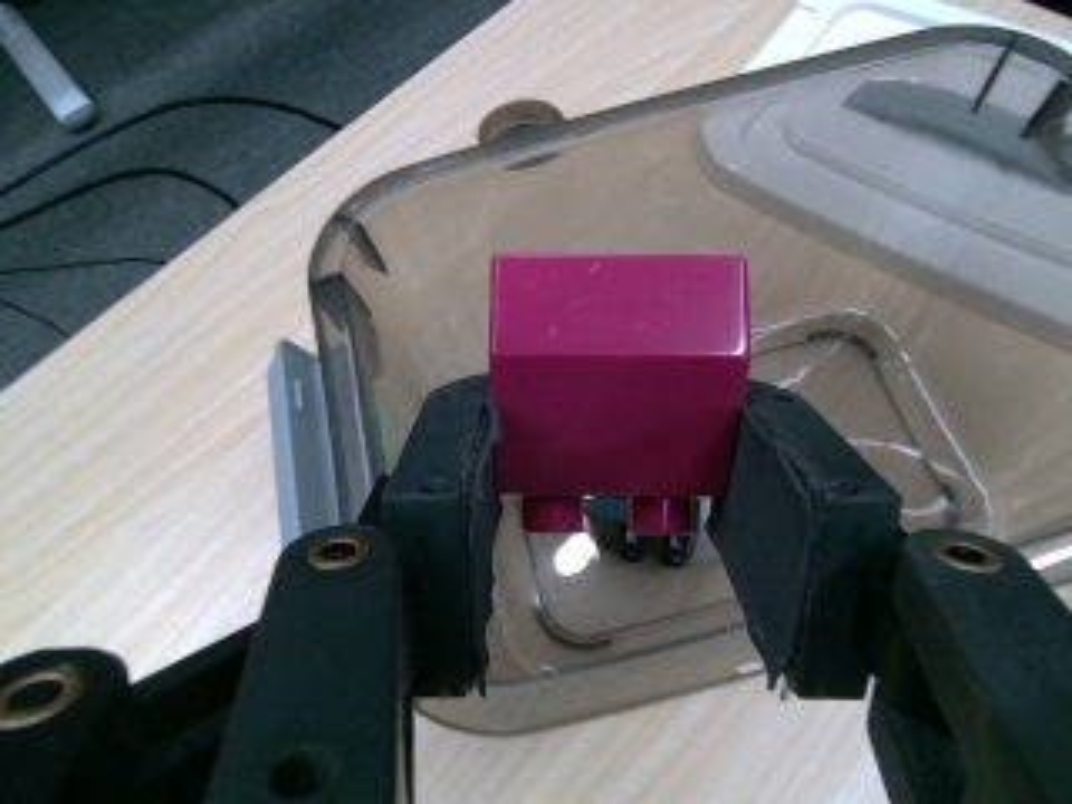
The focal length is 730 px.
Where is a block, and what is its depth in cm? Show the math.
Location: (618, 380)
Endpoints: (494, 408), (742, 408)
Apparent size = 742 − 494 = 248 px
Actual size ≈ 3.3 cm
Depth = focal length × actual size ÷ apparent size = 730 × 3.3 ÷ 248 = 9.7 cm
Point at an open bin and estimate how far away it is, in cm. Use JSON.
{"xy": [775, 102], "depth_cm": 23.1}
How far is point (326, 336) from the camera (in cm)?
20.2
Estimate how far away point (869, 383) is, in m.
0.32
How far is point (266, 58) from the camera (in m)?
1.42
